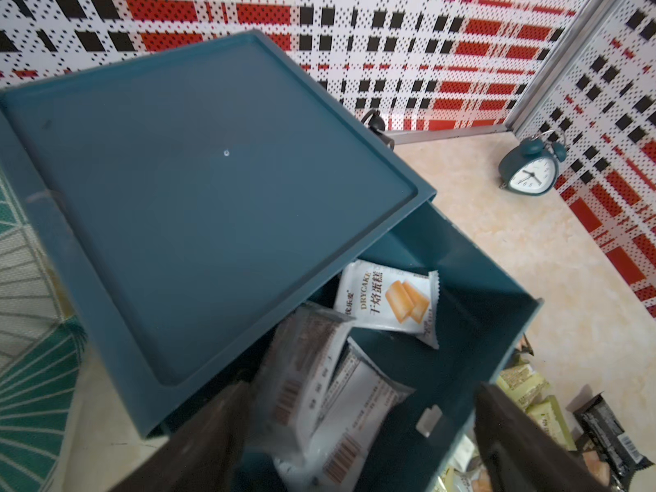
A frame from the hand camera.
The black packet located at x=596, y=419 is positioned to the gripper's right.
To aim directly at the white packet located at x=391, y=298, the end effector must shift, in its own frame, down.
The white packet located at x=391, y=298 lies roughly 11 centimetres from the fingertips.
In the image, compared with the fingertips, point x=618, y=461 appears lower.
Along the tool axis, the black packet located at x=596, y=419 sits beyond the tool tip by 15 centimetres.
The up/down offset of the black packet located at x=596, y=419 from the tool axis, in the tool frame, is 25 centimetres down.
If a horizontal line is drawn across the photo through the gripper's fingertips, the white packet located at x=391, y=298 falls above it.
